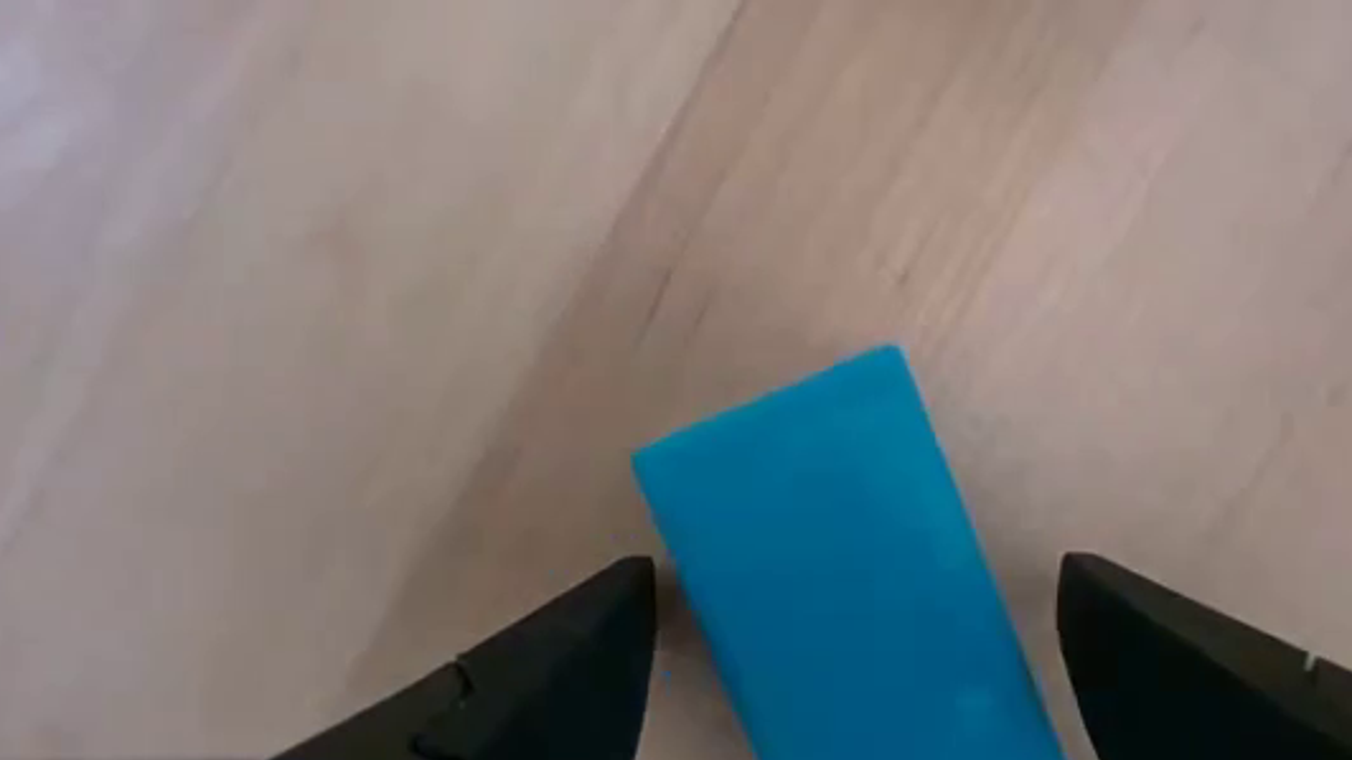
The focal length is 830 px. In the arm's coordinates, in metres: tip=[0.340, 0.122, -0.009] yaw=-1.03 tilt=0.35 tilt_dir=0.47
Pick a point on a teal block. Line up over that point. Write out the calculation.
Teal block: pixel (855, 624)
Going straight down, the gripper lands at: (869, 592)
Offset right in the image ≈ -0.002 m
Offset up in the image ≈ -0.002 m
Image right, in the arm's axes = (cos(yaw), sin(yaw)) = (cos(-1.03), sin(-1.03)) = (0.515, -0.857)
Image up, in the arm's axes = (-sin(yaw), cos(yaw)) = (0.857, 0.515)
Move = offset right × image right + offset up × image up = -0.002 × (0.515, -0.857) + (-0.002) × (0.857, 0.515) = (-0.003, 0.001) m
Goal = tip + move = (0.340, 0.122) + (-0.003, 0.001) = (0.337, 0.123) m
Distance to move = √((-0.003)² + 0.001²) = 0.003 m
Lined up before moving (within 0.02 m)? 0.003 < 0.02, so yes
